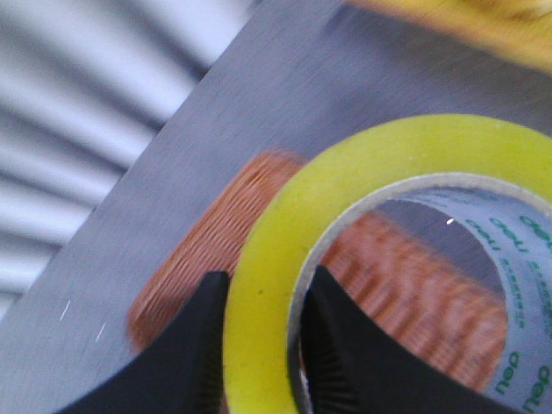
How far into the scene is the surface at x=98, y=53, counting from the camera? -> 453 mm
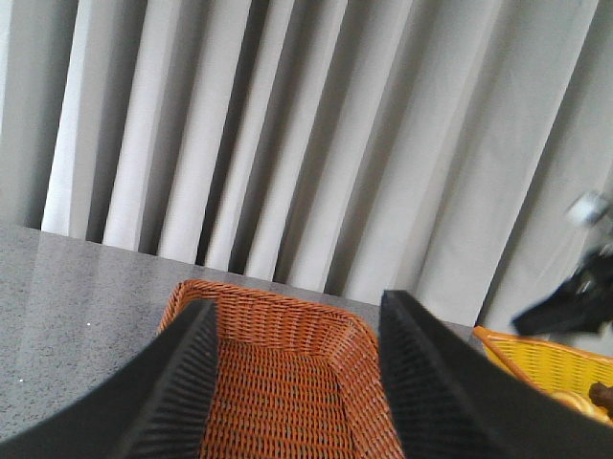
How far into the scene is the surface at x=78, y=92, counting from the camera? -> 672 mm
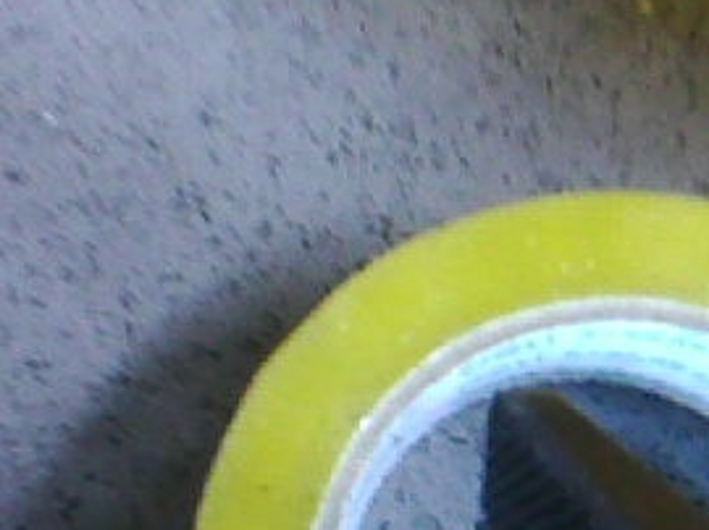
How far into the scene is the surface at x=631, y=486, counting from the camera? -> 98 mm
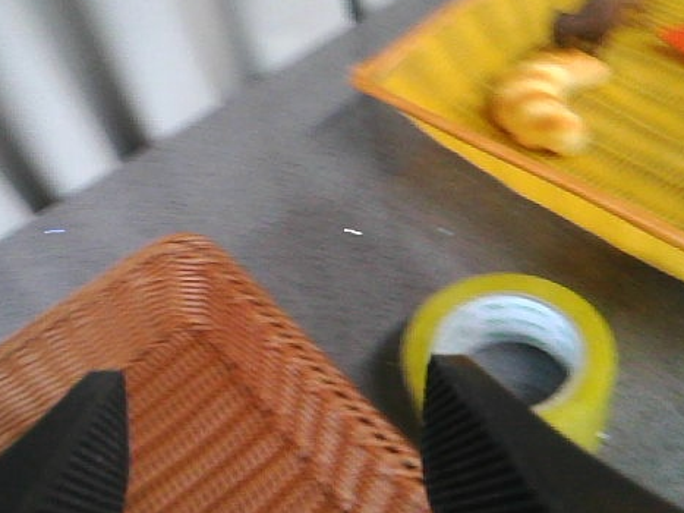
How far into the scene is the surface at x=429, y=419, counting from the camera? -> 114 mm
